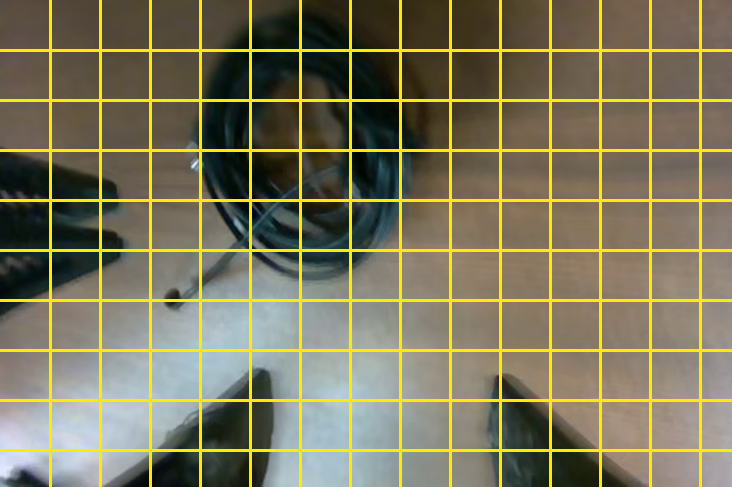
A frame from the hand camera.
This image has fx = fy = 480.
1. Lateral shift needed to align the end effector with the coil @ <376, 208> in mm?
Left 4 mm
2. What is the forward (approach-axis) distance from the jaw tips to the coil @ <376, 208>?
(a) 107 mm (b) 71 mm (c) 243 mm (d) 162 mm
(a) 107 mm
